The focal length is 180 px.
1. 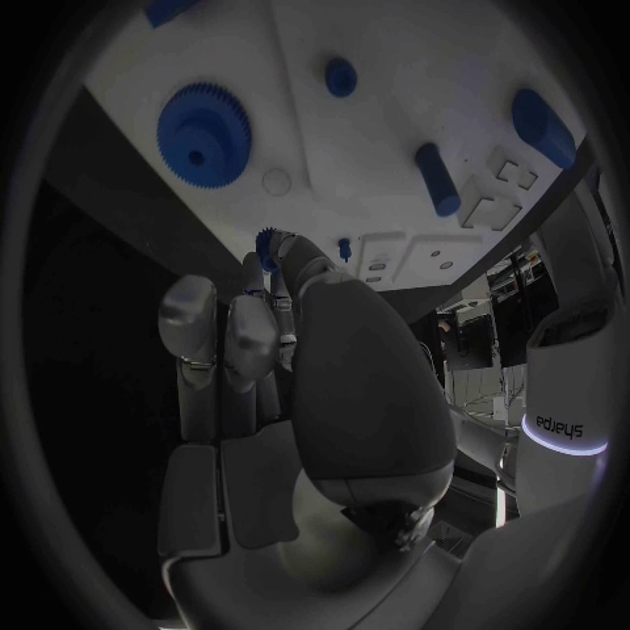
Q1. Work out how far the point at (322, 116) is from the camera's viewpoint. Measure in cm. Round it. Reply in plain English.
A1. It's about 7 centimetres away.

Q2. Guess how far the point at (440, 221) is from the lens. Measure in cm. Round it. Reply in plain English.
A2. Around 16 centimetres.

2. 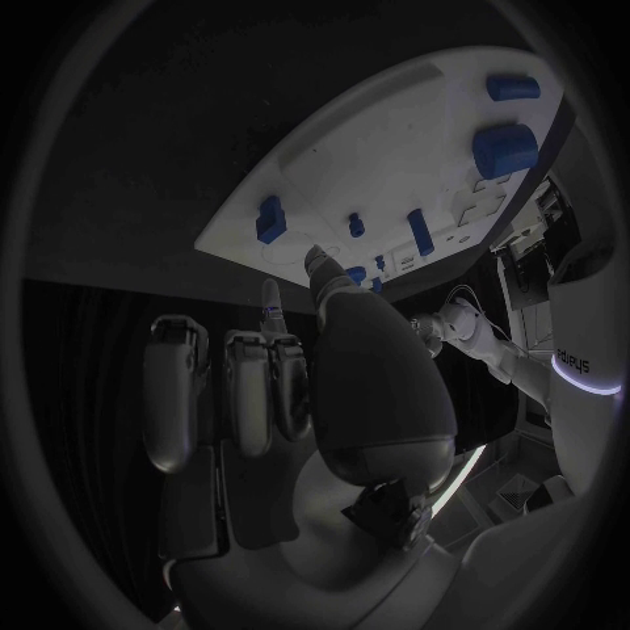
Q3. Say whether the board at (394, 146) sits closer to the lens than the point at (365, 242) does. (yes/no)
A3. yes

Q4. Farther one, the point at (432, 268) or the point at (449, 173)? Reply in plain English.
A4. The point at (432, 268).

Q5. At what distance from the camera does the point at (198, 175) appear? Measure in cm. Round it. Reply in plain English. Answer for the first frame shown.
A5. I'd say 9 centimetres.

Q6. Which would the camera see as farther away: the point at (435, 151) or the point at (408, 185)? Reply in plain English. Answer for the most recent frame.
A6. The point at (408, 185) is further.

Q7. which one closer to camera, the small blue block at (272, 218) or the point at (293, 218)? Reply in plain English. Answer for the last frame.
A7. I'd say the small blue block at (272, 218).

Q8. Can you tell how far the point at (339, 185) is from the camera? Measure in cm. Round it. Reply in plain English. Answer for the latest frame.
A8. Roughly 12 centimetres from the viewpoint.

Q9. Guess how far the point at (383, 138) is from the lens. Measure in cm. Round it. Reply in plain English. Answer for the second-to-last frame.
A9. That's 8 centimetres.

